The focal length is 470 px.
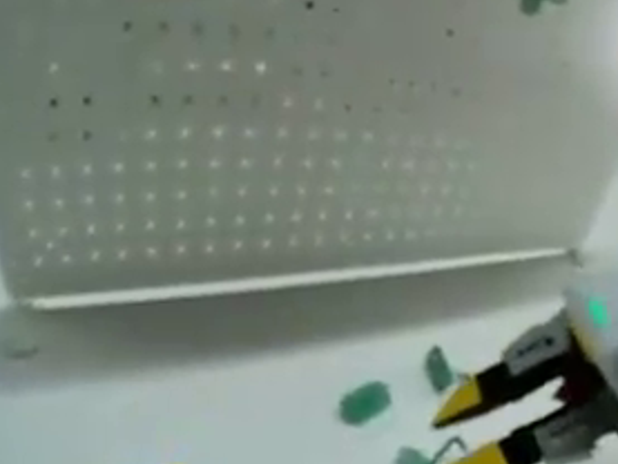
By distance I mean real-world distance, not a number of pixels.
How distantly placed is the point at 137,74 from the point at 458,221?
0.358 m

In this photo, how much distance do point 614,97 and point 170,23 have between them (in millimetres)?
494

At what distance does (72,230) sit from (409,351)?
30.7cm

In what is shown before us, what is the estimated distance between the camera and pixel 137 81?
1.024 ft

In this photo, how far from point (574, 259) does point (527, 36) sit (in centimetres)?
35.3

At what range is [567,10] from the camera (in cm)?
38.3

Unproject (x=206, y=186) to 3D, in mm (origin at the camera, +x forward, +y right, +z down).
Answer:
(377, -84, -36)

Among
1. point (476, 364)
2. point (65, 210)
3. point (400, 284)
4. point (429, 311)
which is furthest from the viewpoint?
point (400, 284)

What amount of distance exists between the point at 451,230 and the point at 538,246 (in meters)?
0.169

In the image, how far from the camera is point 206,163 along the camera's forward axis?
1.205ft

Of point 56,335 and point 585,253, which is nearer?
point 56,335

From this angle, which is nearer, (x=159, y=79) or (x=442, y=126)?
(x=159, y=79)

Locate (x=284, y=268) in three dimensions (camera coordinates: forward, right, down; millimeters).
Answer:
(452, -24, 34)

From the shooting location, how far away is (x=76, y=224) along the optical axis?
35.2 centimetres

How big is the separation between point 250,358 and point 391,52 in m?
0.270

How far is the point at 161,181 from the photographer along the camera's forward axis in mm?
362

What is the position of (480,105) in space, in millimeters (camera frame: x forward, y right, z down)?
(420, 159, -122)

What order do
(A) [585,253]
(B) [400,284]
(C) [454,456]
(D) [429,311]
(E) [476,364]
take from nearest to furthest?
1. (C) [454,456]
2. (E) [476,364]
3. (D) [429,311]
4. (B) [400,284]
5. (A) [585,253]

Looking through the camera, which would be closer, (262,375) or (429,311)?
(262,375)

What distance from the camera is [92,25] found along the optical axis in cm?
27.9

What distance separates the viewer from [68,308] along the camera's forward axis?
38.3 cm

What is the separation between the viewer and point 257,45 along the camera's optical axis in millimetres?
328

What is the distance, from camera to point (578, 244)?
61.7cm
